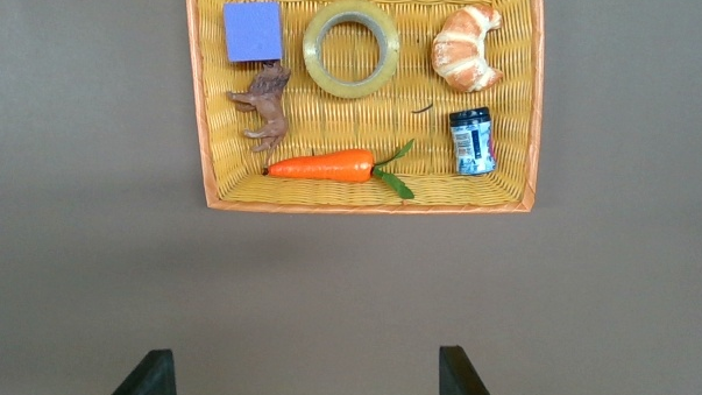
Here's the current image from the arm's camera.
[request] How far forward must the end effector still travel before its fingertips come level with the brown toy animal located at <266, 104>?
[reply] The fingertips would come level with the brown toy animal located at <266, 104> after a forward move of 39.1 cm.
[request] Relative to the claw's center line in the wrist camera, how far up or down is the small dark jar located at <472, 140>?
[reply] The up/down move of the end effector in its own frame that lines it up with the small dark jar located at <472, 140> is 7.6 cm up.
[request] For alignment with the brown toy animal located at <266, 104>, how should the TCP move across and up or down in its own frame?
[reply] For the TCP to aim directly at the brown toy animal located at <266, 104>, the required in-plane correction is 7.1 cm to the left and 11.8 cm up.
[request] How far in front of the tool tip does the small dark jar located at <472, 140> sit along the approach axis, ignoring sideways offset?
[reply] The approach depth from the fingertips to the small dark jar located at <472, 140> is about 37.6 cm.
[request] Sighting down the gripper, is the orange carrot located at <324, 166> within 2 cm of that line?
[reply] no
